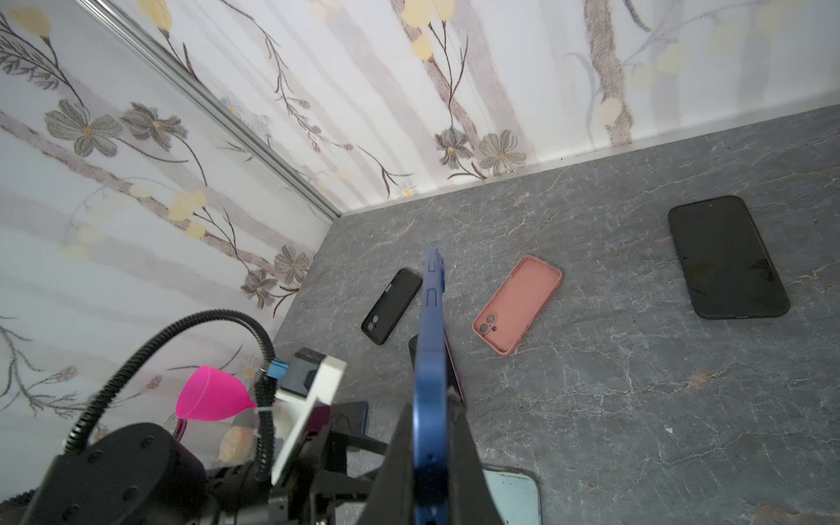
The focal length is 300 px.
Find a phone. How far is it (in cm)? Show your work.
Location: (733, 281)
Endpoints: (710, 199), (744, 317)
Size in pixels = √((744 - 710)² + (317 - 199)²) = 123 px
Actual size ≈ 14.8 cm
Distance = focal length × actual size / size in pixels = 300 × 14.8 / 123 = 36.1 cm
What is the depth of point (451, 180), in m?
0.739
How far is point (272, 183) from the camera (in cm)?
85.6
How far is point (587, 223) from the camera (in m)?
0.472
